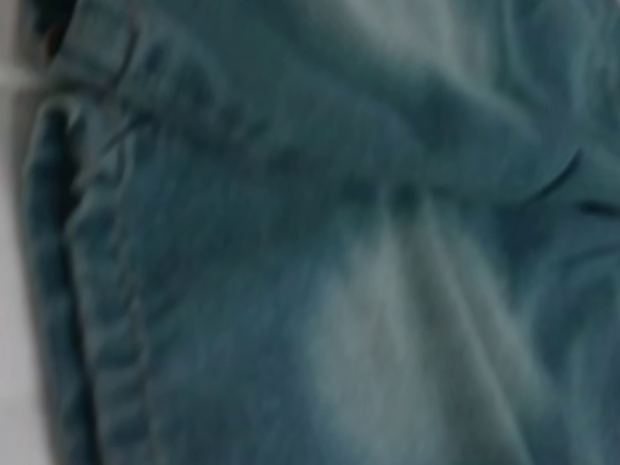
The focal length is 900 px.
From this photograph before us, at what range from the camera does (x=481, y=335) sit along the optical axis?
1.165 ft

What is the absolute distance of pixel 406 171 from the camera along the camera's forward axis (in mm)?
300

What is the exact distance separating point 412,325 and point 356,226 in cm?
4.4

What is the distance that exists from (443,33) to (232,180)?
0.16 m

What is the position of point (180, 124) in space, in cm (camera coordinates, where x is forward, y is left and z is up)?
(23.1, 3.3, 2.8)

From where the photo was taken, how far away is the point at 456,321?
0.34 meters

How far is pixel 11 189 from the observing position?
0.20m

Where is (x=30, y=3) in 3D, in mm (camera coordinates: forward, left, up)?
(211, 67, 55)

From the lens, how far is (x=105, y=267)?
213 mm

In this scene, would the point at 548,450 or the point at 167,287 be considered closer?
the point at 167,287

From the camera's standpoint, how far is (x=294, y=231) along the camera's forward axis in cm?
27.3

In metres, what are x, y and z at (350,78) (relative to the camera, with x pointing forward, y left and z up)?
(0.285, -0.013, 0.049)

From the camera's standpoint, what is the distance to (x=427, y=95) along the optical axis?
0.31 meters

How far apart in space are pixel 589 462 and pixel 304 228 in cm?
20.8

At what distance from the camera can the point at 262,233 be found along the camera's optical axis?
261 millimetres

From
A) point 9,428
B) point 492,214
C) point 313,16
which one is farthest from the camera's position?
point 492,214

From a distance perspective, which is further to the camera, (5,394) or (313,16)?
(313,16)

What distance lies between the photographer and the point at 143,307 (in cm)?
22.1

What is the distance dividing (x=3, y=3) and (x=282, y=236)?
4.11 inches

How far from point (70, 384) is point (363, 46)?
0.483 ft

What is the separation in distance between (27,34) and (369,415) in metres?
0.16

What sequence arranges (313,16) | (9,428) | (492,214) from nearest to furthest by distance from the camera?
(9,428)
(313,16)
(492,214)

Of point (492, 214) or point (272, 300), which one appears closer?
point (272, 300)
